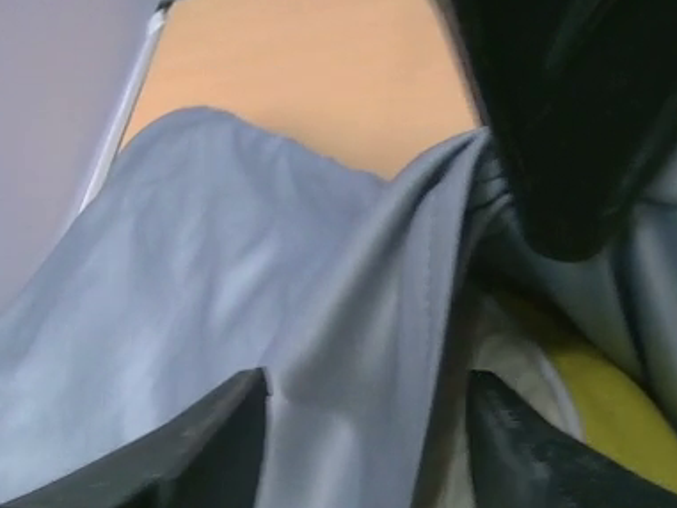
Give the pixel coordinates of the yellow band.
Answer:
(619, 412)

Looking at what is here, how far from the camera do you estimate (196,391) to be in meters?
0.387

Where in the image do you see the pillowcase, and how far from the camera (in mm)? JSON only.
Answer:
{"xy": [175, 297], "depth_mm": 426}

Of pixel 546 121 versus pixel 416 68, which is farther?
pixel 416 68

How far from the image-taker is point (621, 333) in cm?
13.9

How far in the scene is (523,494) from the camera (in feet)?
0.277

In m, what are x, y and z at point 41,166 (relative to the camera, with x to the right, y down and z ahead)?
(-0.271, -0.079, 0.665)

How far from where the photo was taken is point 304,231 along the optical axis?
387mm

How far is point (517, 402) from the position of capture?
0.116 metres

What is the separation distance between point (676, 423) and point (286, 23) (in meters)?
0.560

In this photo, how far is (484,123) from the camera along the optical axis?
0.350 ft

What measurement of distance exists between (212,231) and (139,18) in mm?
419

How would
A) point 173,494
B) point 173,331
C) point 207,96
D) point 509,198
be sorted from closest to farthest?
point 173,494, point 509,198, point 173,331, point 207,96

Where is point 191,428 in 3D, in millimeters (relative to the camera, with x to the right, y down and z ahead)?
(-22, 27, 107)

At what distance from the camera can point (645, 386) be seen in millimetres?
143

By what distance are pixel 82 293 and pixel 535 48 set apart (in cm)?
43.6

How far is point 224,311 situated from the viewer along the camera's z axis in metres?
0.396

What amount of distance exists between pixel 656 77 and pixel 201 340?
33.6 centimetres

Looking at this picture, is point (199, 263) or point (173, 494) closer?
point (173, 494)
